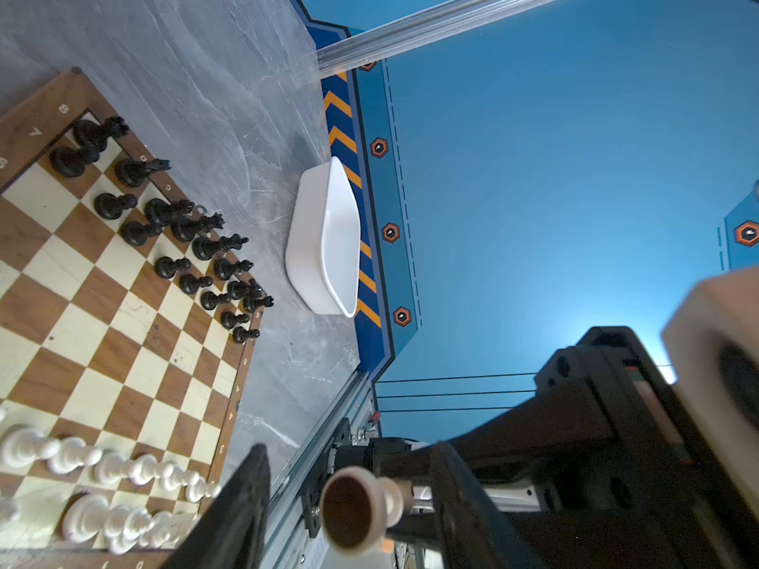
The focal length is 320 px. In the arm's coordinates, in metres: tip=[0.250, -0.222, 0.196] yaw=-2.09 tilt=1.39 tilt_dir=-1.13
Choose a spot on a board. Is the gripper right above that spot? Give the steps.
Board: pixel (49, 323)
Where the gripper would land: (349, 463)
Gap right in the image ≈ 0.003 m
Gap up in the image ≈ 0.061 m
Image right, in the arm's axes = (cos(yaw), sin(yaw)) = (cos(-2.09), sin(-2.09)) = (-0.496, -0.868)
Image up, in the arm's axes = (-sin(yaw), cos(yaw)) = (0.868, -0.496)
Move = gap right × image right + gap up × image up = 0.003 × (-0.496, -0.868) + 0.061 × (0.868, -0.496) = (0.051, -0.033) m
Target = tip + move = (0.250, -0.222) + (0.051, -0.033) = (0.301, -0.255) m
Length of the move = √(0.051² + (-0.033)²) = 0.061 m
Lined up (within 0.02 m)? 0.061 ≥ 0.02, so no
